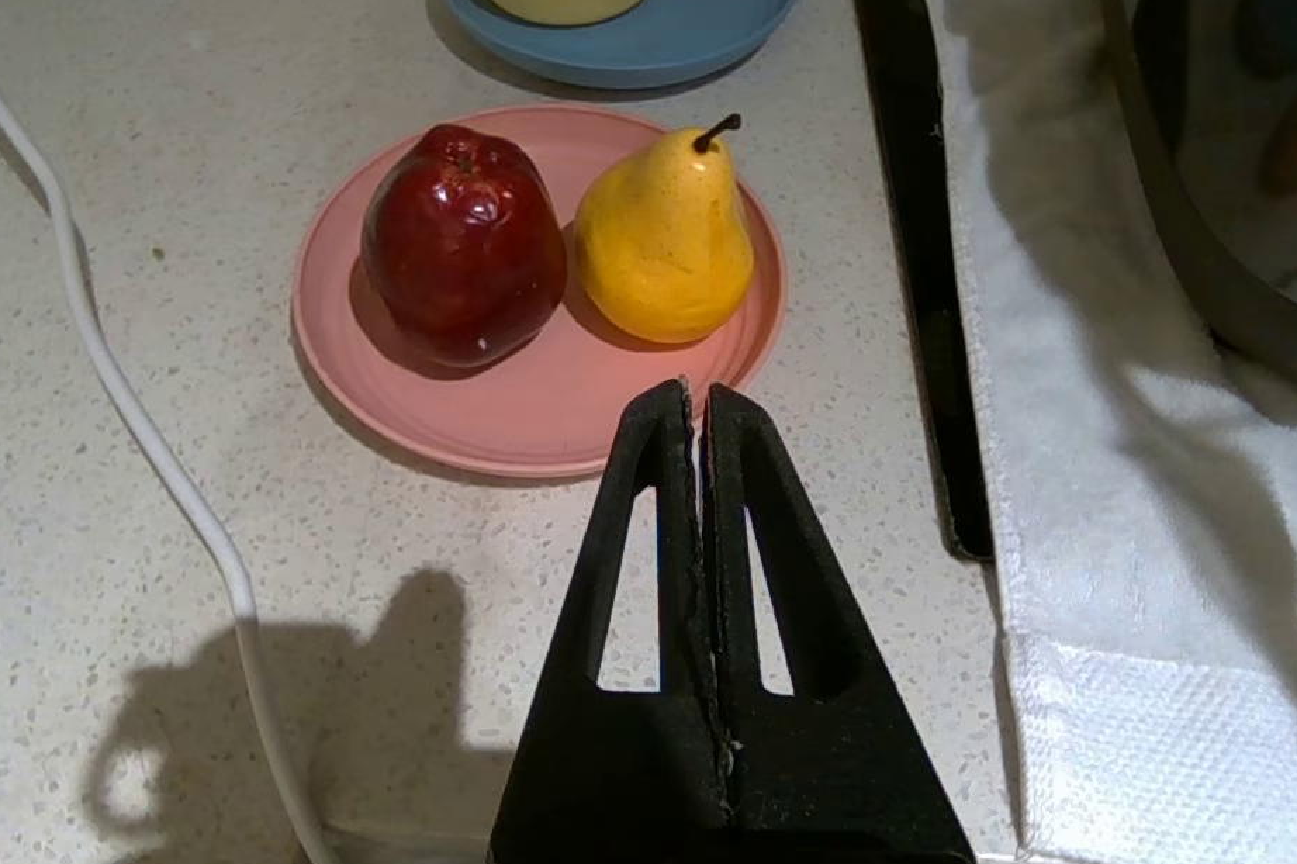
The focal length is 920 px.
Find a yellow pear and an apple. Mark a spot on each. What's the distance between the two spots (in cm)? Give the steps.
Yellow pear: pixel (666, 253), depth ~ 33.6 cm
Apple: pixel (464, 258), depth ~ 31.7 cm
Gap in the image plane ~ 7.1 cm
Depth gap = 33.6 - 31.7 = 1.9 cm
Distance = sqrt(gap in the image plane**2 + depth gap**2) = sqrt(7.1**2 + 1.9**2) = 7.3 cm
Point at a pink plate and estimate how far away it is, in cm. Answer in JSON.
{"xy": [515, 420], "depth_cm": 35.8}
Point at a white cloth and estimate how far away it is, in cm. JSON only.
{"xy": [1247, 528], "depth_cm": 33.2}
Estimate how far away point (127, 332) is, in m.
0.385
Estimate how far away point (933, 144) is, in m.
0.445
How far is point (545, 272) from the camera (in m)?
0.340
